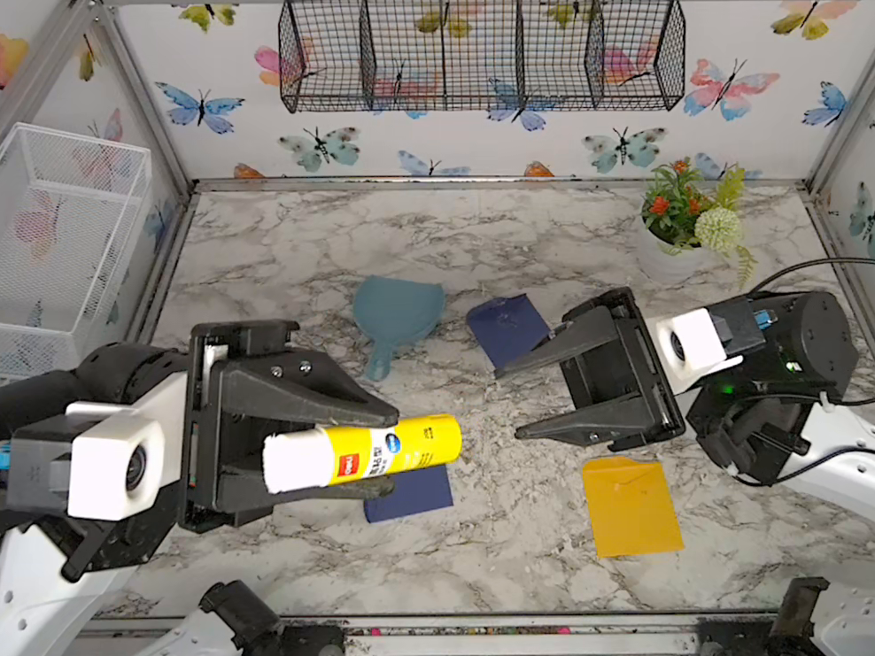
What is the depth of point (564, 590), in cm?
80.7
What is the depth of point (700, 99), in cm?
114.2
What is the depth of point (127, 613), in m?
0.791
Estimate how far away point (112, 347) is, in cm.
39.8
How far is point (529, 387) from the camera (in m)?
0.980
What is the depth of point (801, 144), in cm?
119.4
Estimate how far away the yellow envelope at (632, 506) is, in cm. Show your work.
Edge pixels: (590, 514), (674, 497)
Real size ≈ 11.5 cm
Size in the image = √((674 - 590)² + (514 - 497)²) = 86 px
Focal length ≈ 670 px
Depth = focal length · real size / size in the image = 670 · 11.5 / 86 = 89.6 cm
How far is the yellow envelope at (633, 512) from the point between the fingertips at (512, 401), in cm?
55.9
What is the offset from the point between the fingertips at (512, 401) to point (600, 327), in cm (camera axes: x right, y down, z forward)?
5.7, -4.3, 1.8
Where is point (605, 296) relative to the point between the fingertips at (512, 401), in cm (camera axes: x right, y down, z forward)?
6.5, -6.1, 4.5
